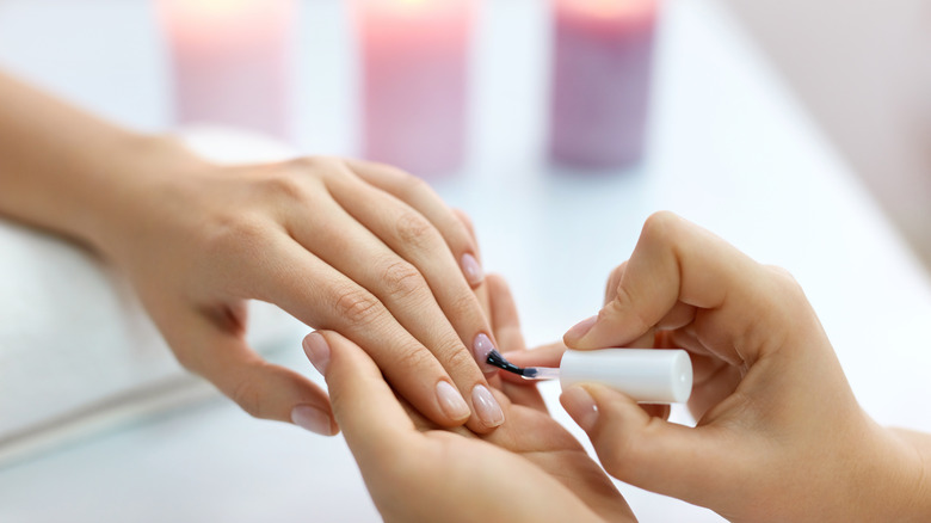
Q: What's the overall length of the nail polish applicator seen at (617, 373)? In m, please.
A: Tip to tip, the nail polish applicator seen at (617, 373) measures about 0.063 m.
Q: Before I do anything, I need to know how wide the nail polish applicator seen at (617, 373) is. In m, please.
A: In reality, the nail polish applicator seen at (617, 373) is 0.012 m wide.
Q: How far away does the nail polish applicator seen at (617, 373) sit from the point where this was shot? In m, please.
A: The distance between the lens and the nail polish applicator seen at (617, 373) is 0.470 m.
